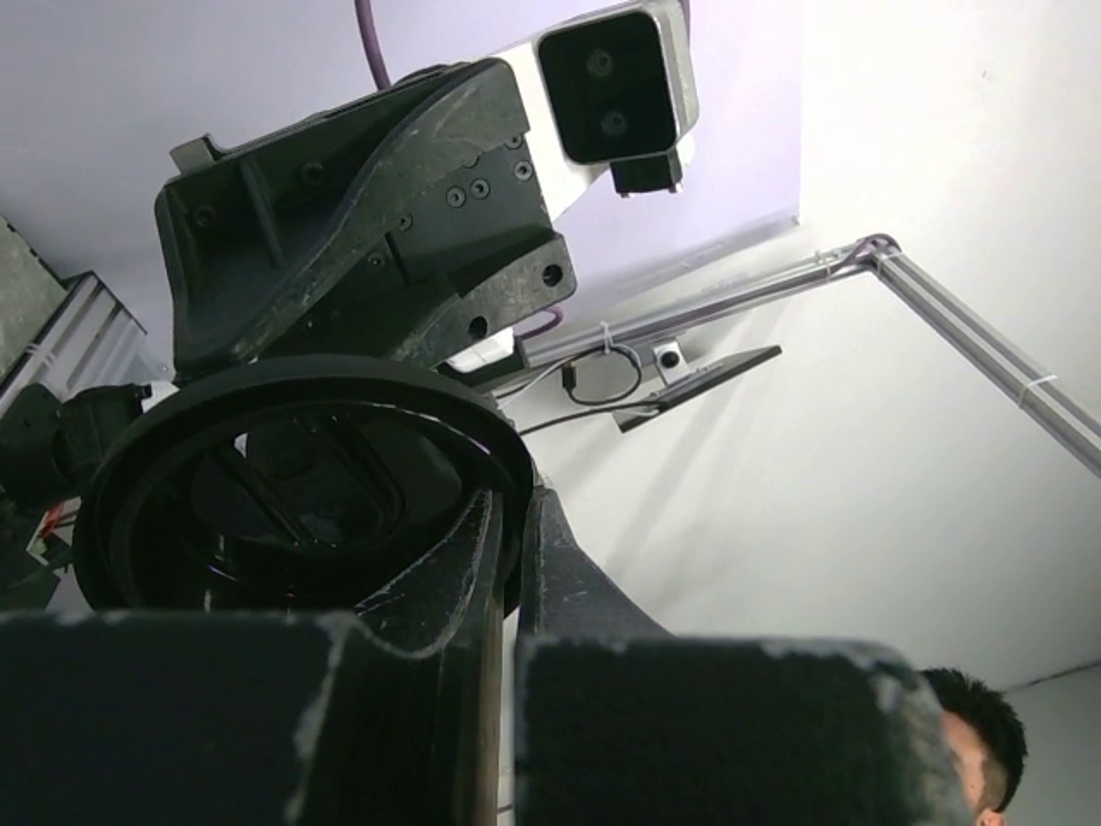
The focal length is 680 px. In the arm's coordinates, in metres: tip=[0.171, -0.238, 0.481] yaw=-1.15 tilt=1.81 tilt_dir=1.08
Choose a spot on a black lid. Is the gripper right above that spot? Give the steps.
Black lid: at (291, 499)
Going straight down, the gripper lands at: (356, 557)
Offset right in the picture ≈ -0.018 m
Offset up in the picture ≈ -0.006 m, ignoring height (the point only appears above the landing spot because of the viewpoint)
Picture right, in the arm's axes = (cos(yaw), sin(yaw)) = (cos(-1.15), sin(-1.15)) = (0.408, -0.913)
Picture up, in the arm's axes = (-sin(yaw), cos(yaw)) = (0.913, 0.408)
Move = offset right * picture right + offset up * picture up = -0.018 * (0.408, -0.913) + (-0.006) * (0.913, 0.408) = (-0.013, 0.014) m
Target = tip + move = (0.171, -0.238) + (-0.013, 0.014) = (0.158, -0.224) m
Length of the move = sqrt((-0.013)^2 + 0.014^2) = 0.019 m
Lined up (within 0.02 m)? 0.019 < 0.02, so yes
